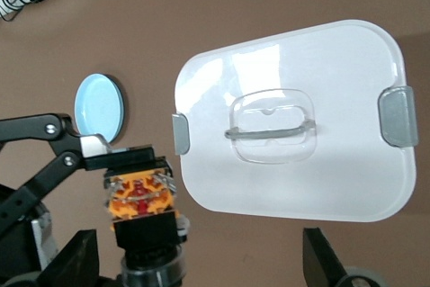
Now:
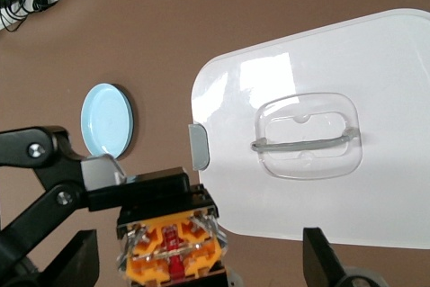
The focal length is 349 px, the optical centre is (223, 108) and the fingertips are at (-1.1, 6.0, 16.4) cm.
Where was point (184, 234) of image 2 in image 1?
[147, 186]
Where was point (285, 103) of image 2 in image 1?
[255, 98]
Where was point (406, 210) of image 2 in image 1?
[348, 189]
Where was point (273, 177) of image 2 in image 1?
[243, 161]
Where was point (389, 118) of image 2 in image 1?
[339, 112]
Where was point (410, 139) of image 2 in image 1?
[355, 131]
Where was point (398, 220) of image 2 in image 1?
[342, 198]
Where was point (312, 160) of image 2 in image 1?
[276, 147]
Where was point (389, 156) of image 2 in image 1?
[337, 145]
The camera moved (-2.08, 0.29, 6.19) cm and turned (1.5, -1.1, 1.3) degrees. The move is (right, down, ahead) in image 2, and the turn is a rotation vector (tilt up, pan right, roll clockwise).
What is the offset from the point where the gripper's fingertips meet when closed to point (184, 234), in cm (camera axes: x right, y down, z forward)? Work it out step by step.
Same point in image 1: (147, 186)
Lens distortion: small
With the camera's turn undone = (147, 186) rotated by (-1.5, 1.1, -1.3) degrees = (155, 197)
Disparity in y = 197 - 234 = -37 px
Pixels from centre = 197 - 108 = 89 px
Depth = (focal length × move down - pixels from centre × move ahead) / disparity = (349 × 0.29 - 89 × 6.19) / (-37) = (101.21 - 550.91) / (-37) = -449.7 / (-37) = 12.2 cm
Right of the camera = (x - centre x) × depth / focal length = (184 - 223) × 12.2 / 349 = -1.4 cm
Down from the camera = (y - centre y) × depth / focal length = (234 - 108) × 12.2 / 349 = 4.4 cm
Offset = (right, down, depth) - fingertips = (-1.4, 4.4, 12.2) - (-1.1, 6.0, 16.4) = (-0.3, -1.6, -4.2) cm
Between the fingers? no
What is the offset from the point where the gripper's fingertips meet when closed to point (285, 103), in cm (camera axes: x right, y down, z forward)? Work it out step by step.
Same point in image 1: (255, 98)
Lens distortion: small
With the camera's turn undone = (255, 98) rotated by (-1.5, 1.1, -1.3) degrees = (262, 106)
Disparity in x = 262 - 285 = -23 px
Pixels from centre = 262 - 223 = 39 px
Depth = (focal length × move right - pixels from centre × move ahead) / disparity = (349 × (-2.08) - 39 × 6.19) / (-23) = (-725.92 - 241.41) / (-23) = -967.33 / (-23) = 42.1 cm
Right of the camera = (x - centre x) × depth / focal length = (285 - 223) × 42.1 / 349 = 7.5 cm
Down from the camera = (y - centre y) × depth / focal length = (103 - 108) × 42.1 / 349 = -0.6 cm
Offset = (right, down, depth) - fingertips = (7.5, -0.6, 42.1) - (-1.1, 6.0, 16.4) = (8.6, -6.6, 25.7) cm
Between the fingers? no
